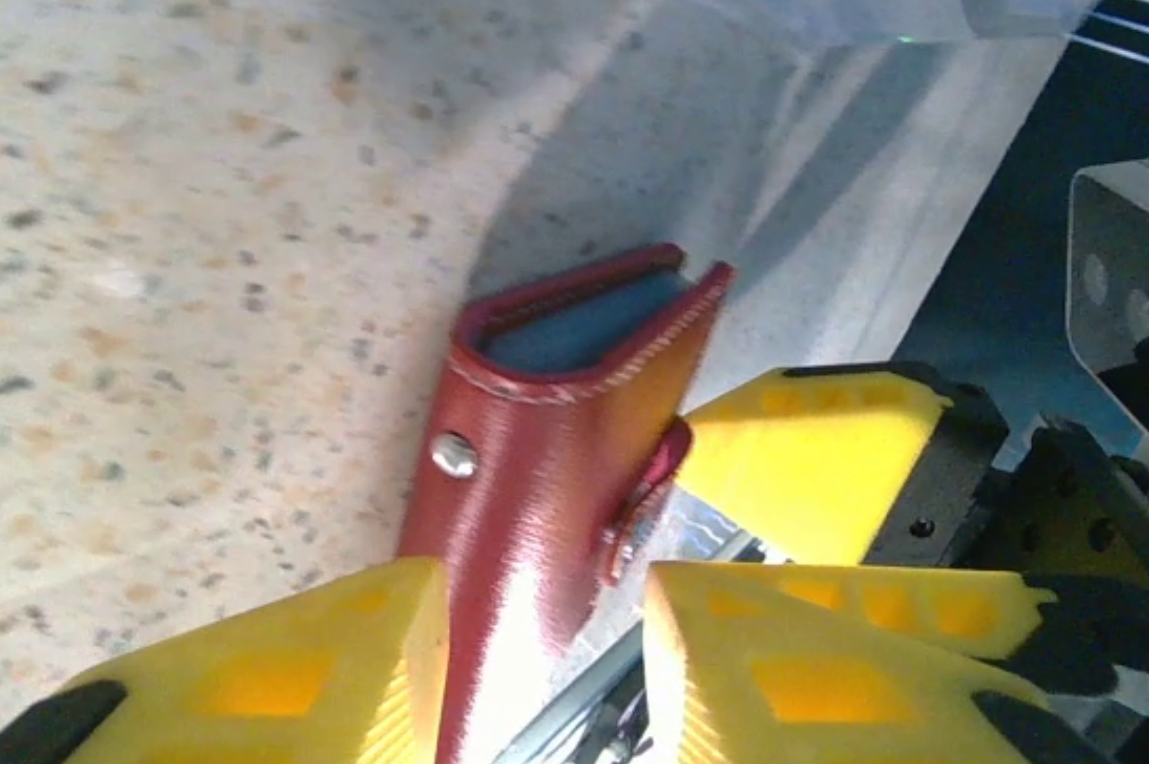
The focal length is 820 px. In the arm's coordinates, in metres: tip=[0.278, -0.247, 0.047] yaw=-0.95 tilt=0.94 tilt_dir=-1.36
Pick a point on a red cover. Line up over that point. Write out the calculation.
Red cover: pixel (578, 450)
Going straight down, the gripper lands at: (328, 430)
Error right in the image ≈ 0.025 m
Error up in the image ≈ -0.012 m
Image right, in the arm's axes = (cos(yaw), sin(yaw)) = (cos(-0.95), sin(-0.95)) = (0.582, -0.813)
Image up, in the arm's axes = (-sin(yaw), cos(yaw)) = (0.813, 0.582)
Move = error right · image right + error up · image up = 0.025 · (0.582, -0.813) + (-0.012) · (0.813, 0.582) = (0.005, -0.027) m
Target = tip + move = (0.278, -0.247) + (0.005, -0.027) = (0.283, -0.274) m
Length of the move = √(0.005² + (-0.027)²) = 0.027 m
Already lined up (within 0.02 m)? 0.027 ≥ 0.02, so no
